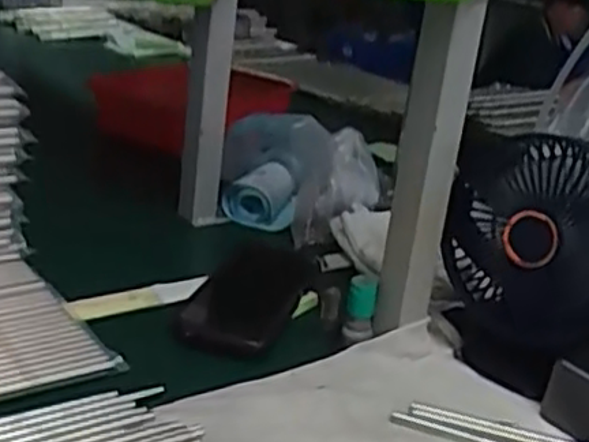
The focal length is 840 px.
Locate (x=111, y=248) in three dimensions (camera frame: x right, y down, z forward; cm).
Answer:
(-16.8, 2.6, 76.3)

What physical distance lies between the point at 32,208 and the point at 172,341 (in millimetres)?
180

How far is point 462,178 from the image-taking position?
659 millimetres

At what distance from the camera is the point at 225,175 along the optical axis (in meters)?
1.052

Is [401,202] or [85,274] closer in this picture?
[401,202]

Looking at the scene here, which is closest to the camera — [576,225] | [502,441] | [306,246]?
[502,441]

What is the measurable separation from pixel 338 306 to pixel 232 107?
63.0cm

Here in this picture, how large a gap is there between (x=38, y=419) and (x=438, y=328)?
0.330 metres

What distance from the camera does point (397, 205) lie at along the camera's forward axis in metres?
0.671

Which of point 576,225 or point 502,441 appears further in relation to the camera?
point 576,225

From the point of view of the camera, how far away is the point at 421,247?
0.654 meters

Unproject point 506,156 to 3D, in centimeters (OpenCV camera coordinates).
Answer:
(16.4, -5.0, 65.4)

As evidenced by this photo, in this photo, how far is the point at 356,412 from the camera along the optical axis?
1.930 feet

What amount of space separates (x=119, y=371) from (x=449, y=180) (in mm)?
284

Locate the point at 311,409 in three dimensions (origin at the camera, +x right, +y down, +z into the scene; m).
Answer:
(0.012, 0.131, 0.582)

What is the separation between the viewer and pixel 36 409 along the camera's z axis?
1.783 feet

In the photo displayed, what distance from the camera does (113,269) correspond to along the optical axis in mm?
746

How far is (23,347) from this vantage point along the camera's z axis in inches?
23.33

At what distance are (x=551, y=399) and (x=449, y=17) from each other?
11.11 inches

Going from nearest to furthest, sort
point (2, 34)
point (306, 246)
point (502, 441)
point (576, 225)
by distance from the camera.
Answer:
point (502, 441), point (576, 225), point (306, 246), point (2, 34)

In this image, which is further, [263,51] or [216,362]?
[263,51]

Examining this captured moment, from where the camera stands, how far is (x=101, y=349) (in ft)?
2.000

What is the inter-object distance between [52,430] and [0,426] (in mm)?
32
